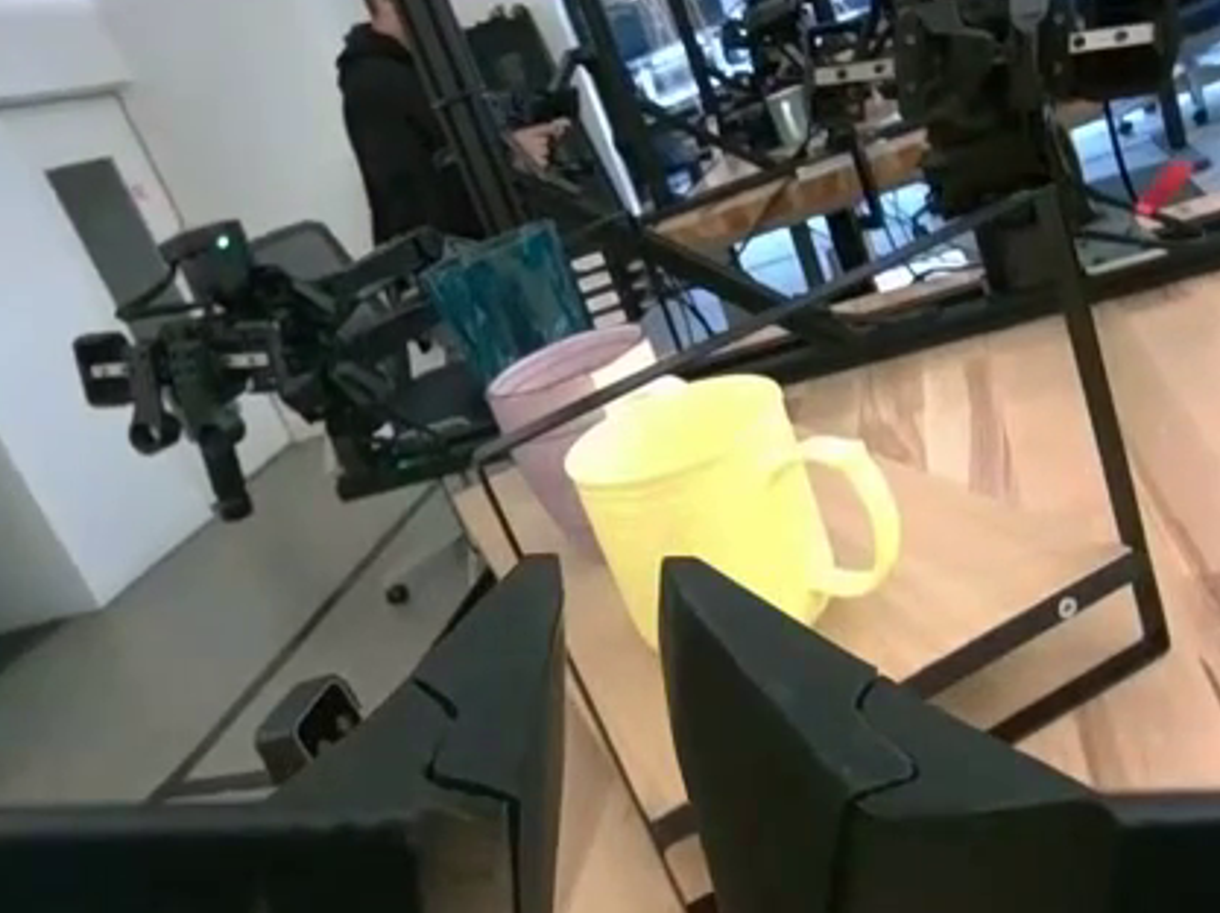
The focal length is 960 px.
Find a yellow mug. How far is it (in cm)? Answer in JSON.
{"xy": [686, 469], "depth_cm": 32.2}
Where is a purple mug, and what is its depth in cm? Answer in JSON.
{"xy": [551, 378], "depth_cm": 48.7}
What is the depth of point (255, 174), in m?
4.447
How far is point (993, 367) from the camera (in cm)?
63.4
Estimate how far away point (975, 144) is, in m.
0.628
